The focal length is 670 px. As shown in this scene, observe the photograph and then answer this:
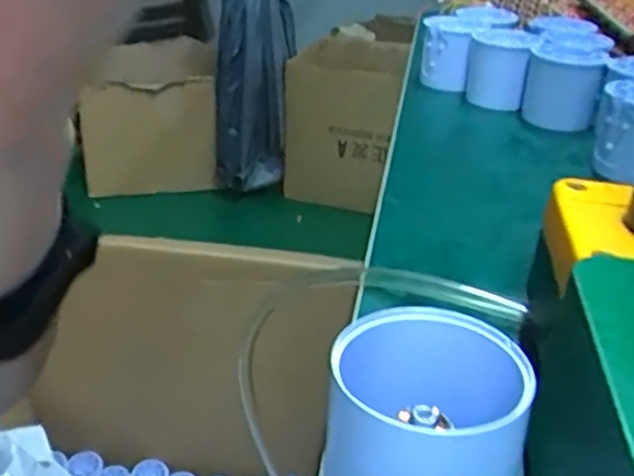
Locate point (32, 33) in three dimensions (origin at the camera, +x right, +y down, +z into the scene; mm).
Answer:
(-45, -32, 105)

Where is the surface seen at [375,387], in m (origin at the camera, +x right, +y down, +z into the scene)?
(0.020, 0.050, 0.225)

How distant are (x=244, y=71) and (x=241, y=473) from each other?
116.1cm

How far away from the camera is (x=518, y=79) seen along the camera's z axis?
0.525 m

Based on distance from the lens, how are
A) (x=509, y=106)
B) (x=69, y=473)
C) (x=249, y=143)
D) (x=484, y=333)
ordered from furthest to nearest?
(x=249, y=143) > (x=69, y=473) > (x=509, y=106) > (x=484, y=333)

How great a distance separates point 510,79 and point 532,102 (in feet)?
0.082

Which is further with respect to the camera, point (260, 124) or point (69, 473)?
point (260, 124)

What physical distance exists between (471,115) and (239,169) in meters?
1.423

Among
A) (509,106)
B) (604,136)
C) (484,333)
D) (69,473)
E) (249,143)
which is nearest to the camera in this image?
(484,333)

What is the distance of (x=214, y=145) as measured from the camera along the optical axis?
2044 mm

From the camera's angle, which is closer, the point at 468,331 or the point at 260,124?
the point at 468,331

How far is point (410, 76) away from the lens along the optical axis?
585 millimetres

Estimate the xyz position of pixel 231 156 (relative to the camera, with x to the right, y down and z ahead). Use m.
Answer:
(-0.253, -0.244, 1.992)

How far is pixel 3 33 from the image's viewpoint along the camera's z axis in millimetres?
105

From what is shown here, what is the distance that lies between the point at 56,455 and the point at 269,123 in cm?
120.3

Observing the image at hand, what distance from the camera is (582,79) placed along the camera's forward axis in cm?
51.4

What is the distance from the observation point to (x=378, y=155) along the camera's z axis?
187.8 cm

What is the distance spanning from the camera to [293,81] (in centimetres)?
206.7

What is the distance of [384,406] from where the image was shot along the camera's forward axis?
0.743 ft

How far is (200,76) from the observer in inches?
79.14

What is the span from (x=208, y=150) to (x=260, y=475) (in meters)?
1.237

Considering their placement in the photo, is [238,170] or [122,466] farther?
[238,170]

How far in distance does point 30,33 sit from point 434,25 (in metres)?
0.475
